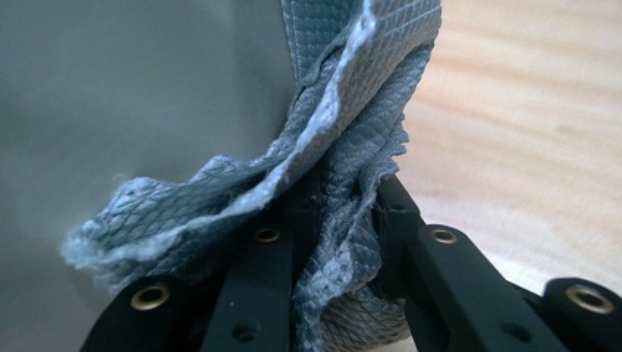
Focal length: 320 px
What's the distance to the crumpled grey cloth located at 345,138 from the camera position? 9.7 cm
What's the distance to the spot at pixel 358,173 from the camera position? 9.5 cm
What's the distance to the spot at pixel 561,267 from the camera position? 13.7 cm
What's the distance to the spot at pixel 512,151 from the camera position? 16.9 cm
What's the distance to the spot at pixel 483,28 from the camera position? 22.4 cm
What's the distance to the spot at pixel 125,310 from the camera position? 5.5 cm
